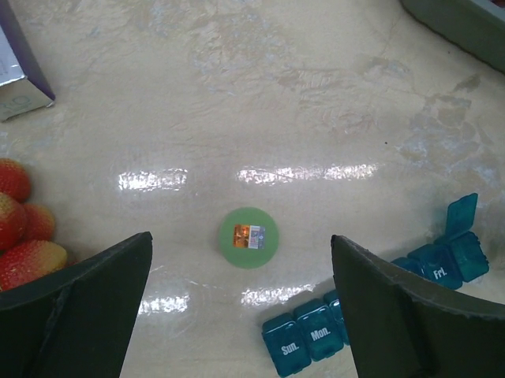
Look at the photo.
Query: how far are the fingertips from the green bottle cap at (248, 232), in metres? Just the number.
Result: 0.096
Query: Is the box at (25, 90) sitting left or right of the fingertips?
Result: left
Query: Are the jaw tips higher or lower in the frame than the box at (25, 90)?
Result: lower
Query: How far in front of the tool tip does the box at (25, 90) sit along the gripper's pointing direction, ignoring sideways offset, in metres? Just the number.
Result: 0.124
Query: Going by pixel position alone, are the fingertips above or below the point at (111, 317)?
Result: above
